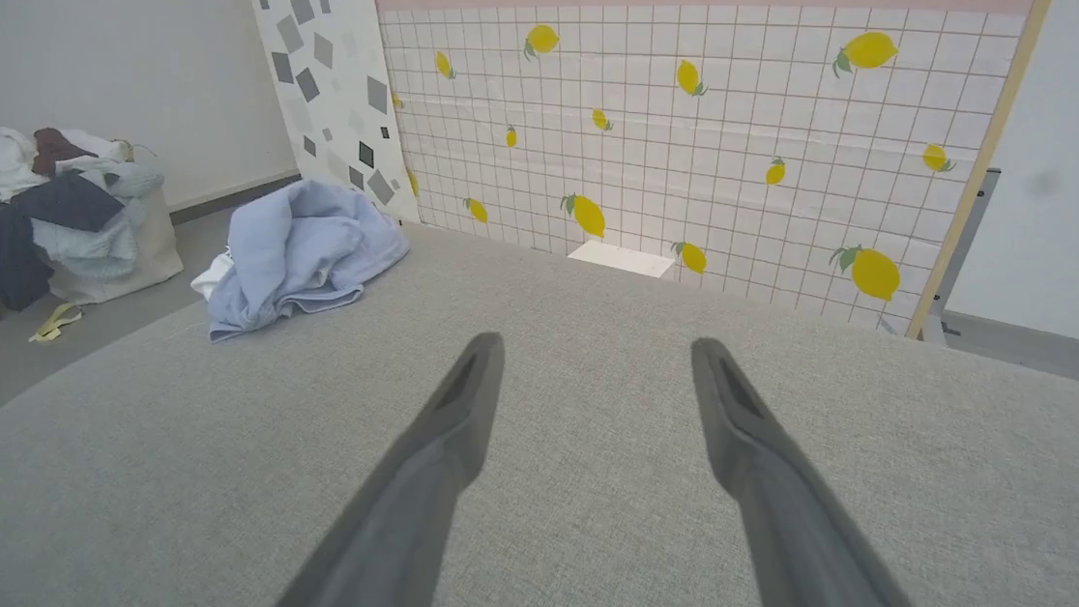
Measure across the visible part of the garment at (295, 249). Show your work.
Physical size ≈ 12.3 cm
Edge pixels: (274, 190), (317, 311)
Size in pixels = √((317 − 274)² + (311 − 190)²) = 128 px
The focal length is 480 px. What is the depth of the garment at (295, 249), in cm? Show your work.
Distance = focal length × physical size / size in pixels = 480 × 12.3 / 128 = 46.1 cm
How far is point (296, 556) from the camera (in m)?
0.26
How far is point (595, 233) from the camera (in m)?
1.11
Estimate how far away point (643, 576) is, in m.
0.24
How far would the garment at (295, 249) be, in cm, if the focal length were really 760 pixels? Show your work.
Distance = focal length × physical size / size in pixels = 760 × 12.3 / 128 = 73.0 cm
